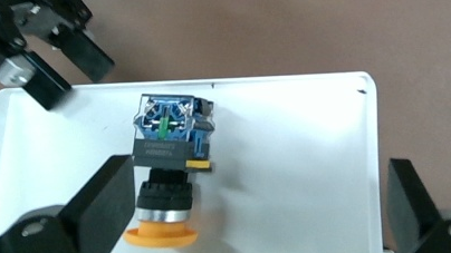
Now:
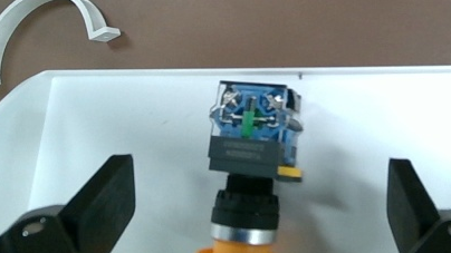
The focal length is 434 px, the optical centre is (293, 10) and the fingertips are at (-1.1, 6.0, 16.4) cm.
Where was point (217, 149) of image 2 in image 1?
[139, 149]
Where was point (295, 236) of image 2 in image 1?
[206, 214]
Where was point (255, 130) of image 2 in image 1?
[169, 132]
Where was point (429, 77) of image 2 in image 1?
[311, 84]
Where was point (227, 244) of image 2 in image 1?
[148, 223]
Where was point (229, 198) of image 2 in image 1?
[148, 188]
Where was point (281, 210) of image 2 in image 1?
[195, 194]
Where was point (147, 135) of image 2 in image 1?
[91, 139]
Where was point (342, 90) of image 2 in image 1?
[242, 98]
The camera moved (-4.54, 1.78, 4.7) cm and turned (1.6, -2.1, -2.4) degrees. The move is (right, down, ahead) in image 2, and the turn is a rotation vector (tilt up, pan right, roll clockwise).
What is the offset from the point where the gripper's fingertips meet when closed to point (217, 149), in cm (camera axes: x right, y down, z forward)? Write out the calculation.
In image 1: (139, 149)
Lens distortion: small
Without the rotation = (139, 149) rotated by (-1.6, 2.1, 2.4) degrees = (149, 154)
Shift in x = 149 - 217 = -68 px
Pixels from centre = 149 - 293 = -144 px
Depth = (focal length * move right - pixels from centre * move ahead) / shift = (434 * (-4.54) - (-144) * 4.7) / (-68) = (-1970.36 - (-676.8)) / (-68) = -1293.56 / (-68) = 19.0 cm
Right of the camera = (x - centre x) * depth / focal length = (217 - 293) * 19.0 / 434 = -3.3 cm
Down from the camera = (y - centre y) * depth / focal length = (149 - 10) * 19.0 / 434 = 6.1 cm
Offset = (right, down, depth) - fingertips = (-3.3, 6.1, 19.0) - (-1.1, 6.0, 16.4) = (-2.2, 0.1, 2.6) cm
Is that point where the fingertips would close? no
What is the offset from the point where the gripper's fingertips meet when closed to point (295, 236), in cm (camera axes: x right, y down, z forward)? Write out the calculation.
In image 1: (206, 214)
Lens distortion: small
Without the rotation = (206, 214) rotated by (-1.6, 2.1, 2.4) degrees = (213, 224)
Shift in x = 213 - 295 = -82 px
Pixels from centre = 213 - 293 = -80 px
Depth = (focal length * move right - pixels from centre * move ahead) / shift = (434 * (-4.54) - (-80) * 4.7) / (-82) = (-1970.36 - (-376)) / (-82) = -1594.36 / (-82) = 19.4 cm
Right of the camera = (x - centre x) * depth / focal length = (295 - 293) * 19.4 / 434 = 0.1 cm
Down from the camera = (y - centre y) * depth / focal length = (236 - 10) * 19.4 / 434 = 10.1 cm
Offset = (right, down, depth) - fingertips = (0.1, 10.1, 19.4) - (-1.1, 6.0, 16.4) = (1.2, 4.1, 3.0) cm
Is that point where the fingertips would close? no
